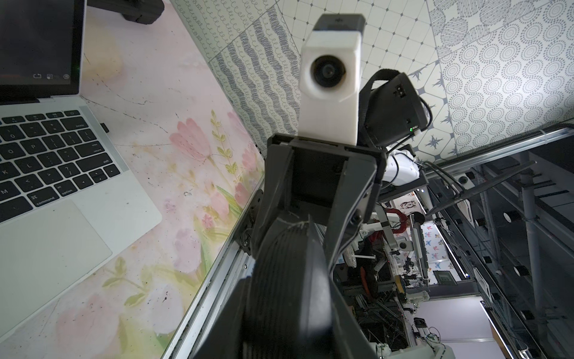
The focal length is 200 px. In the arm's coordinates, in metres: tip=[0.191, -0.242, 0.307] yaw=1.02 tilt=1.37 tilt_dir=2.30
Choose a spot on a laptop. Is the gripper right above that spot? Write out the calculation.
Laptop: pixel (78, 208)
Going straight down, the gripper lands at: (62, 338)
Offset right in the picture ≈ -0.060 m (measured in the arm's xy plane; from this camera angle, the point appears right of the landing spot)
Offset up in the picture ≈ 0.121 m
Picture right, in the arm's axes = (cos(yaw), sin(yaw)) = (cos(1.02), sin(1.02)) = (0.523, 0.852)
Picture up, in the arm's axes = (-sin(yaw), cos(yaw)) = (-0.852, 0.523)
Move = offset right × picture right + offset up × picture up = -0.060 × (0.523, 0.852) + 0.121 × (-0.852, 0.523) = (-0.134, 0.012) m
Target = tip + move = (0.191, -0.242) + (-0.134, 0.012) = (0.057, -0.230) m
Distance to move = √((-0.134)² + 0.012²) = 0.135 m
Lined up (within 0.02 m)? 0.135 ≥ 0.02, so no
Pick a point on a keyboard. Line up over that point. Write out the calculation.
Keyboard: pixel (56, 160)
Going straight down, the gripper lands at: (62, 338)
Offset right in the picture ≈ -0.109 m
Offset up in the picture ≈ 0.162 m
Picture right, in the arm's axes = (cos(yaw), sin(yaw)) = (cos(1.02), sin(1.02)) = (0.523, 0.852)
Picture up, in the arm's axes = (-sin(yaw), cos(yaw)) = (-0.852, 0.523)
Move = offset right × picture right + offset up × picture up = -0.109 × (0.523, 0.852) + 0.162 × (-0.852, 0.523) = (-0.195, -0.008) m
Target = tip + move = (0.191, -0.242) + (-0.195, -0.008) = (-0.004, -0.250) m
Distance to move = √((-0.195)² + (-0.008)²) = 0.195 m
Already lined up (within 0.02 m)? 0.195 ≥ 0.02, so no
